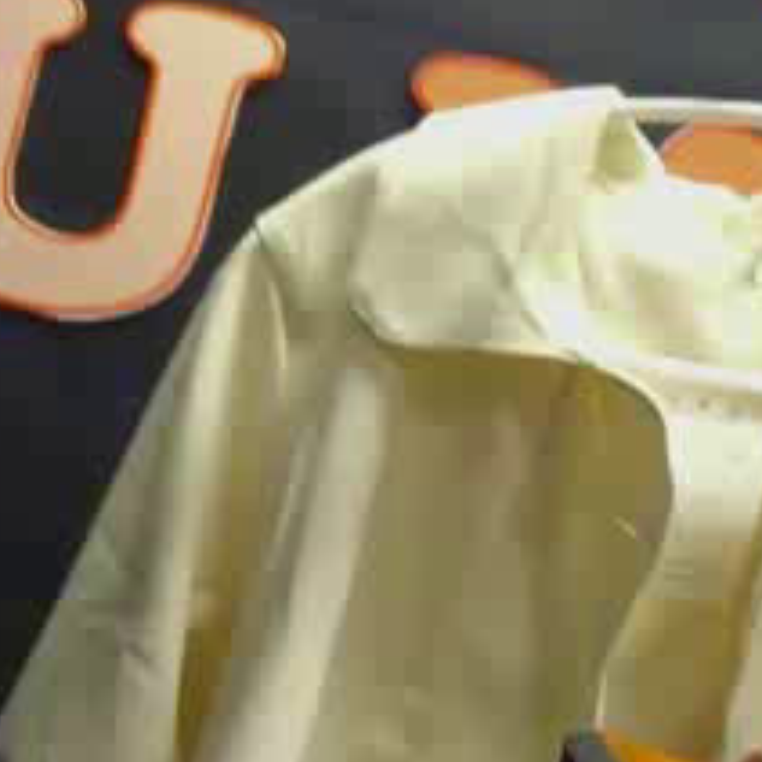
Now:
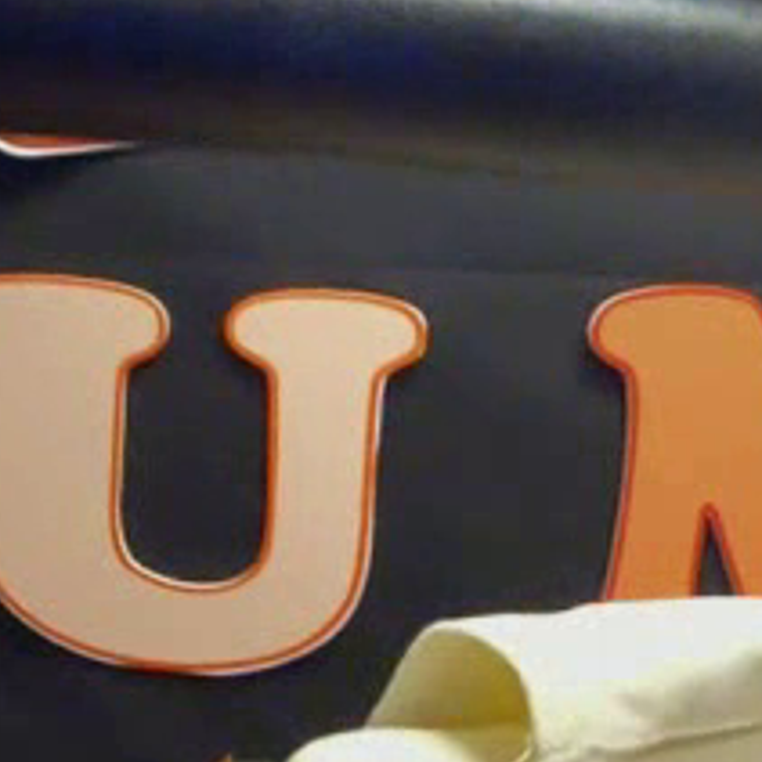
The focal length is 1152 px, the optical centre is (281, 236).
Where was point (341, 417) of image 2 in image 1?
[203, 112]
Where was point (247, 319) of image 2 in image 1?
[146, 21]
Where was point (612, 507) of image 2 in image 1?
hidden
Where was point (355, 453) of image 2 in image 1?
[208, 144]
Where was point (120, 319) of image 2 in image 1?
[48, 8]
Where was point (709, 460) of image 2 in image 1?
hidden
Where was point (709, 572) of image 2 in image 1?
hidden
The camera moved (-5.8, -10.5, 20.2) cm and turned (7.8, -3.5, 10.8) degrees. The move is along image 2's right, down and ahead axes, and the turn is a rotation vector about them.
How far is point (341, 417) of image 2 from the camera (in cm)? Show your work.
In image 1: (203, 112)
Lens distortion: too large to triangulate
Estimated depth ≈ 74.2 cm
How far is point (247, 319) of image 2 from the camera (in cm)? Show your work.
In image 1: (146, 21)
Lens distortion: too large to triangulate
Estimated depth ≈ 75.2 cm
